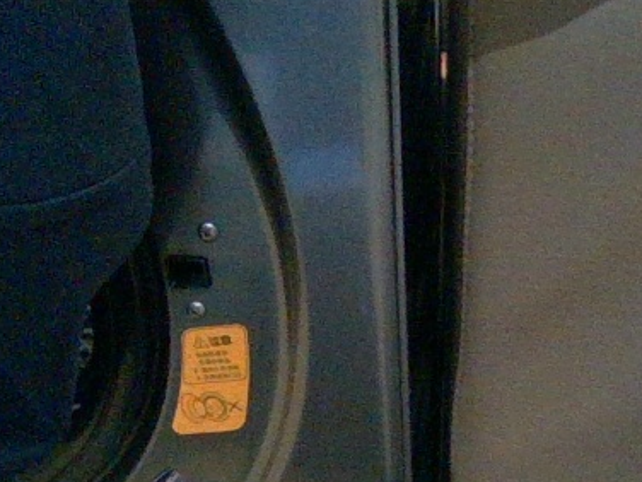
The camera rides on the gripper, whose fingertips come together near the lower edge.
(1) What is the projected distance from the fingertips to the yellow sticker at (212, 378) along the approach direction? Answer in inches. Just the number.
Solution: 7.4
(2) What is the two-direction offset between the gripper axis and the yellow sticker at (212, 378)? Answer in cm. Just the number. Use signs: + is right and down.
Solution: (-9.5, 11.1)
